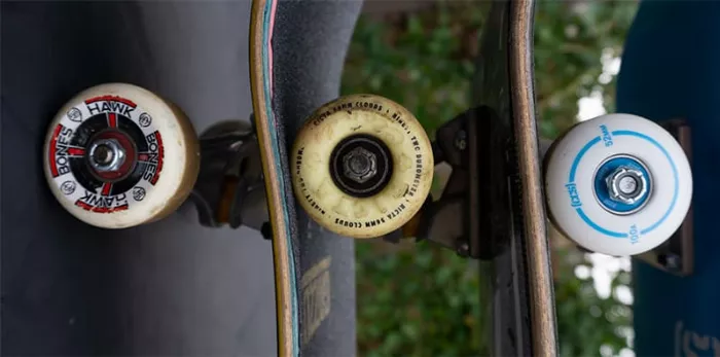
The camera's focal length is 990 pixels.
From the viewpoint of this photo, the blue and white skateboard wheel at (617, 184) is 36 centimetres away.
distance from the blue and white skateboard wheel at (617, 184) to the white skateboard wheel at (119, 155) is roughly 19 centimetres
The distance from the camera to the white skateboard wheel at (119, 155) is 38 centimetres.
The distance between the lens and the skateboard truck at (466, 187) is 41 centimetres.
